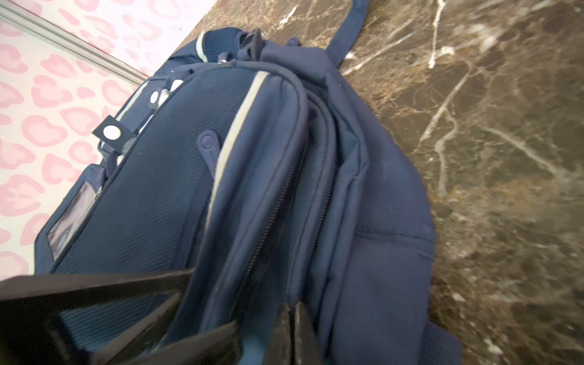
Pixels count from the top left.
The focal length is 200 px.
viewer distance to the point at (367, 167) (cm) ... 11
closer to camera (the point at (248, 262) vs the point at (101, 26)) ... point at (248, 262)
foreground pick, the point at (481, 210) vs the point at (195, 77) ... point at (481, 210)
